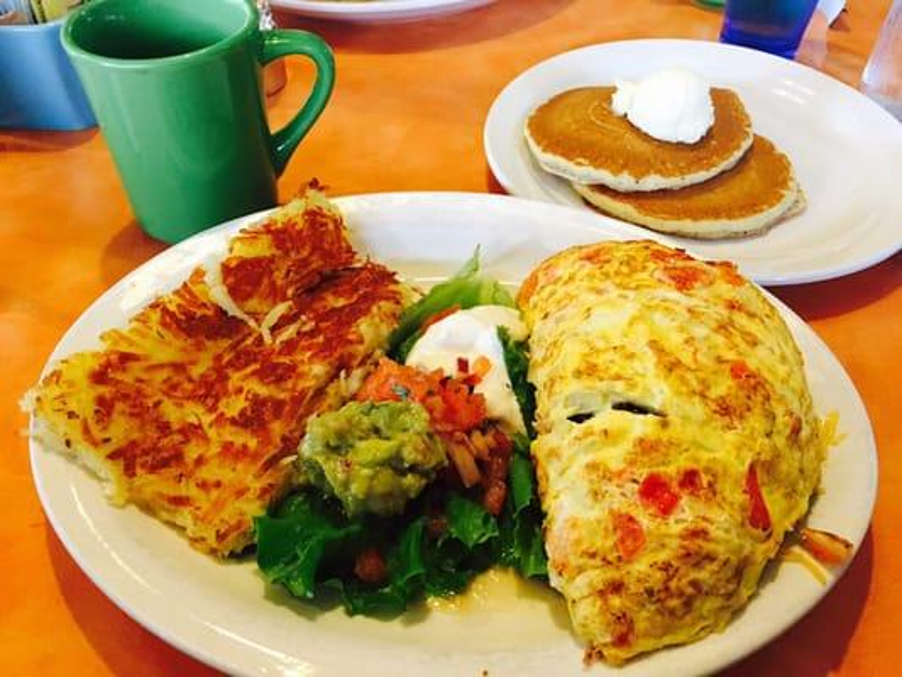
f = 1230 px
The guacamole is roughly 5.3 cm across.
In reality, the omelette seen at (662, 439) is 10.0 cm wide.
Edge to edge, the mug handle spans 3.5 cm.
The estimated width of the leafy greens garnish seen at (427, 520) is 9.5 cm.
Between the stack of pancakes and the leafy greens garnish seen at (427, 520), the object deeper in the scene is the stack of pancakes.
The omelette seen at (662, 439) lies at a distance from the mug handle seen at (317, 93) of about 26.9 cm.
